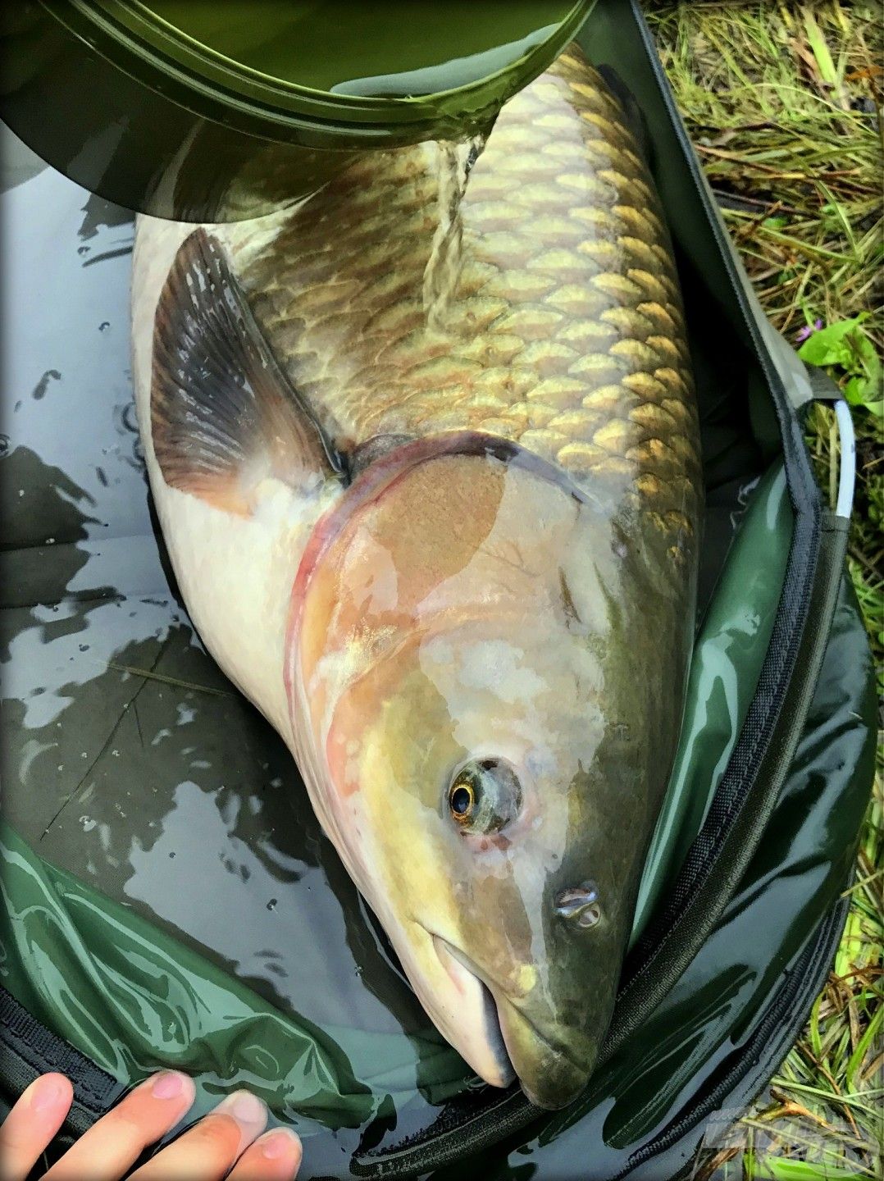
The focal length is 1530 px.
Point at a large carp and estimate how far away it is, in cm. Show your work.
Position in the image: (451, 544)
Edges: (402, 153), (529, 1096)
Size in pixels = sqrt((529 - 402)^2 + (1096 - 153)^2) = 952 px
Real size ≈ 30.0 cm
Depth = focal length * real size / size in pixels = 1530 * 30.0 / 952 = 48.2 cm
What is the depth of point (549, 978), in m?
0.441
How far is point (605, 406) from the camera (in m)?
0.487
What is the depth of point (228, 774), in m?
0.568
